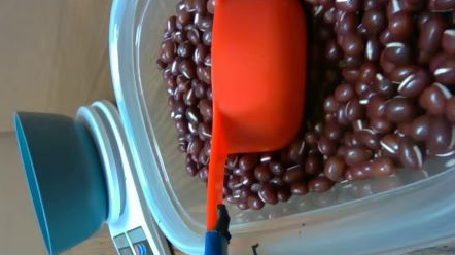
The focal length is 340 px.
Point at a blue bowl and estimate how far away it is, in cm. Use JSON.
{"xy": [63, 168], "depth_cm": 31.8}
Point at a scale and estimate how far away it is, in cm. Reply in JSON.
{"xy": [139, 240], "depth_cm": 36.3}
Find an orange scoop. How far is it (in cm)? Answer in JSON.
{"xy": [259, 30], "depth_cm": 10.1}
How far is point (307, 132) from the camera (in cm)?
11.2
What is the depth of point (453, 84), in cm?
7.2
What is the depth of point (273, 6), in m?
0.100
